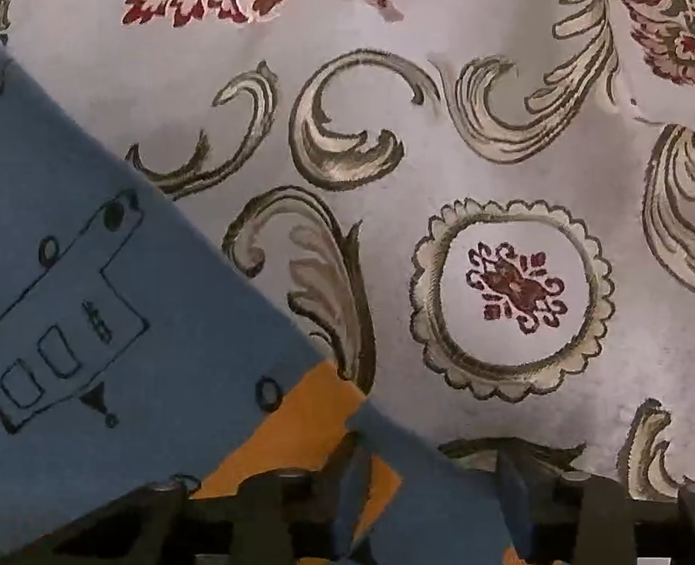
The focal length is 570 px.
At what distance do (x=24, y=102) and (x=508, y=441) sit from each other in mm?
210

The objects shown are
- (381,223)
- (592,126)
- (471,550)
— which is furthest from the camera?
(592,126)

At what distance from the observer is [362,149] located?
17.5 centimetres

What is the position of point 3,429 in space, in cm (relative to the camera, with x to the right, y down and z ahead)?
(-9.9, 3.9, 13.9)

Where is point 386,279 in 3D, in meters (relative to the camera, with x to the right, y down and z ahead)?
(0.011, -0.001, 0.162)

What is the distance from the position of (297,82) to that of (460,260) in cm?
8.3

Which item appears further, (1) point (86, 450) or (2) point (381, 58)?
(2) point (381, 58)

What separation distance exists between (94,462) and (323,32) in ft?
0.534

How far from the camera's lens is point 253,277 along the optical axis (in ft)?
0.579

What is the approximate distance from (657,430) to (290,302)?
0.113 meters

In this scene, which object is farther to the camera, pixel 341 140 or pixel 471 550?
pixel 341 140

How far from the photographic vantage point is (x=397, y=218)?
165mm

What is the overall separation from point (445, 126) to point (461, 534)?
5.11 inches

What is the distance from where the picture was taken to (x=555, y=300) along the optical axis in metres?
0.158

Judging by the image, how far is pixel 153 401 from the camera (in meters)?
0.155

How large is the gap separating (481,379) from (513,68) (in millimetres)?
127

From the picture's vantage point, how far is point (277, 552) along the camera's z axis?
0.069 metres

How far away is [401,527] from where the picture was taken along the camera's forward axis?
0.145 m

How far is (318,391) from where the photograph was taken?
16.4 cm

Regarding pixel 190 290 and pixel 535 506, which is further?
pixel 190 290

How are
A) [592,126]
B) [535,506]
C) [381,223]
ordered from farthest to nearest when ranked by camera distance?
[592,126] > [381,223] > [535,506]

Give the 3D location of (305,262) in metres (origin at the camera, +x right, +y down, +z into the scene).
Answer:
(-0.013, -0.006, 0.171)

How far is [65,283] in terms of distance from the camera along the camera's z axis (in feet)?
0.551
